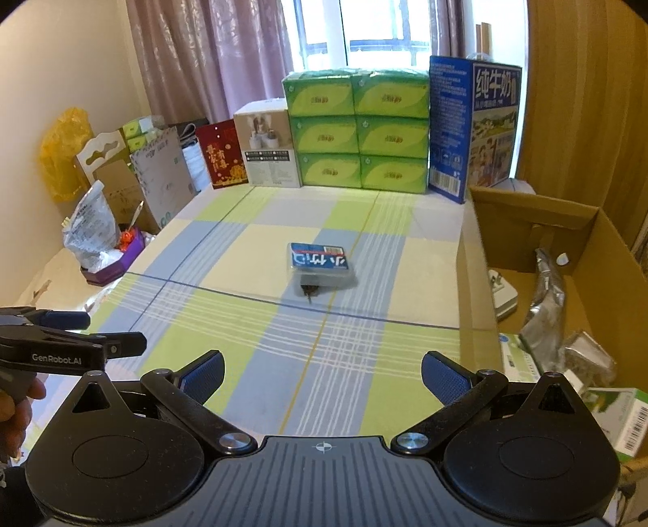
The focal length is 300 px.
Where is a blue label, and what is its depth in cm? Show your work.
Location: (304, 255)
Opposite edges: (291, 255), (345, 257)
Span in the image = sqrt((345 - 291)**2 + (257 - 255)**2) = 54 px
Real span ~ 7.4 cm
Distance = focal length * real span / span in the image = 300 * 7.4 / 54 = 41.1 cm
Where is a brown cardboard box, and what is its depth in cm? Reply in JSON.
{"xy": [502, 227], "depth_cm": 35.0}
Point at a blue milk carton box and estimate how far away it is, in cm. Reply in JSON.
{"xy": [473, 95], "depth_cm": 38.4}
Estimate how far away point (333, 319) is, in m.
0.379
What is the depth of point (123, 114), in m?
1.428
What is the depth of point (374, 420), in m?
0.277
